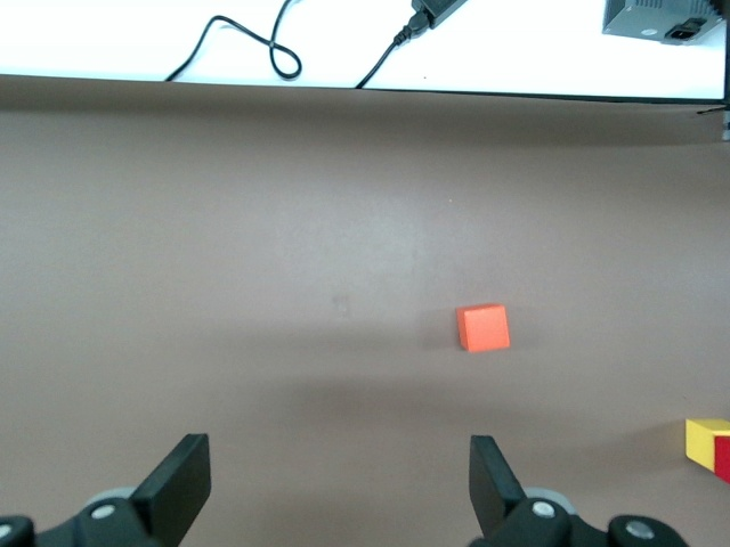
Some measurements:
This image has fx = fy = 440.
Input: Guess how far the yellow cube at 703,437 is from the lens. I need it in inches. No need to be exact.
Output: 22 inches or so.
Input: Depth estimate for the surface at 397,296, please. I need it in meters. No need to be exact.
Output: Roughly 0.57 meters.
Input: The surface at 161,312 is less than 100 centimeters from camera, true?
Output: Yep
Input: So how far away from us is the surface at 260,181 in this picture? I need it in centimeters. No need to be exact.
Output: Roughly 57 centimeters.
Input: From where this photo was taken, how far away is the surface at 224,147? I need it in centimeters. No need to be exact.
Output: 57 centimeters, roughly.
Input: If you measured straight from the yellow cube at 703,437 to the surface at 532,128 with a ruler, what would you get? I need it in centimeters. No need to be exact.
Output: ~44 centimeters
